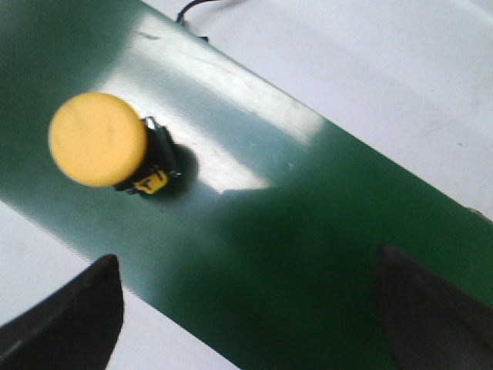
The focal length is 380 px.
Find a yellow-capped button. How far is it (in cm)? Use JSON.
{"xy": [96, 135], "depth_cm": 14.3}
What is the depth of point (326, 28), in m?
0.297
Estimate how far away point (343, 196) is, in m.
0.219
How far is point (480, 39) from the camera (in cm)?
29.5
